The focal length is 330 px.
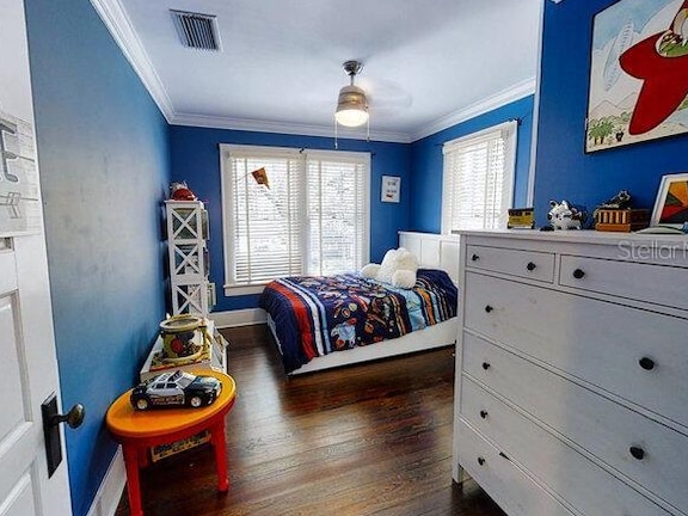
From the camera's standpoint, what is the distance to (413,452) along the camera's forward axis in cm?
198

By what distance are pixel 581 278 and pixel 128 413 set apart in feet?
6.54

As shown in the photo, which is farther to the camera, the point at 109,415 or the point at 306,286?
the point at 306,286

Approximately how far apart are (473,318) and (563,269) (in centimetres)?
51

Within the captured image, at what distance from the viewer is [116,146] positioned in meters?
1.90

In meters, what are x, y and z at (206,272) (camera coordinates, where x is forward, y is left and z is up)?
(3.33, 1.39, -0.14)

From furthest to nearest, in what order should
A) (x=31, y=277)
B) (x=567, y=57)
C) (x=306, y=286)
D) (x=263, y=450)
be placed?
(x=306, y=286), (x=263, y=450), (x=567, y=57), (x=31, y=277)

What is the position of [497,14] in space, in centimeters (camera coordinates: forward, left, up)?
(190, -91, 144)

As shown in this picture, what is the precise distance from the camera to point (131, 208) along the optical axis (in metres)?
2.19

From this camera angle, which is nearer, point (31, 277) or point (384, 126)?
point (31, 277)

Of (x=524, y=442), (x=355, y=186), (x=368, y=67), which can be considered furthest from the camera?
(x=355, y=186)

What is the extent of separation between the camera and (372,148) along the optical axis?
4671mm

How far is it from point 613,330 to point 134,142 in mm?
2800

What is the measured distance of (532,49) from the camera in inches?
89.9

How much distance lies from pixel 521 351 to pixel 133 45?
285 centimetres

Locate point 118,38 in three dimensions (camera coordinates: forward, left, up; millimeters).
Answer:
(1937, 1338, 1307)

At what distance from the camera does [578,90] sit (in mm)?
1526

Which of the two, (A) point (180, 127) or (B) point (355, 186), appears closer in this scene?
(A) point (180, 127)

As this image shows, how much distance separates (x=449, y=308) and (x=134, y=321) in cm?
270

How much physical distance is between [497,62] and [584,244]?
6.87 ft

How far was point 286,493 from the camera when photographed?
5.56 ft

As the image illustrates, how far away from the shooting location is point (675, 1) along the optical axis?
1156 millimetres

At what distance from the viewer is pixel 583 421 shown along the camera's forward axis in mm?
1109
